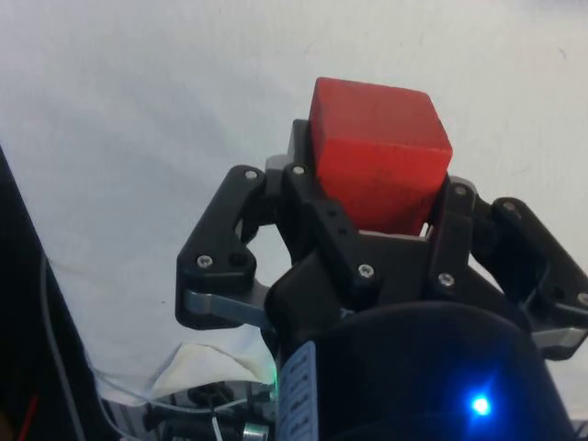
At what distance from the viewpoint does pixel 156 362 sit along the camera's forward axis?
80.8 cm

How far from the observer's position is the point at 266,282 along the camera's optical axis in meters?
0.698

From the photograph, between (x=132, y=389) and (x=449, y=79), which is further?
(x=132, y=389)

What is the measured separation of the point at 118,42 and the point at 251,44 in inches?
4.61

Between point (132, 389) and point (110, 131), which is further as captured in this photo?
point (132, 389)

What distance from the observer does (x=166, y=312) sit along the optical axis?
73.9 centimetres

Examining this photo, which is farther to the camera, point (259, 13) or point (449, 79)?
point (449, 79)

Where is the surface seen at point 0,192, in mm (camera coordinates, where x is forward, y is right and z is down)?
(646, -338, -44)

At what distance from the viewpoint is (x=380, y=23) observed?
49.0cm

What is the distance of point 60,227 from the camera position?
2.097 ft

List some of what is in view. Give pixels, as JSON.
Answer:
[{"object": "red cube", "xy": [380, 152]}]

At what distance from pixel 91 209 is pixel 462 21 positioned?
424 millimetres

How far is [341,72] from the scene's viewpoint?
0.519 m

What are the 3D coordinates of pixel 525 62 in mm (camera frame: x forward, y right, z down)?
(517, 211, -155)

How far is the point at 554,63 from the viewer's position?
518 mm

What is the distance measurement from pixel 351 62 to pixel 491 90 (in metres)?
0.138

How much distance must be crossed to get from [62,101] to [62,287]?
26.7 centimetres

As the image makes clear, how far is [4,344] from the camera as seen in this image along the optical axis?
0.890 metres
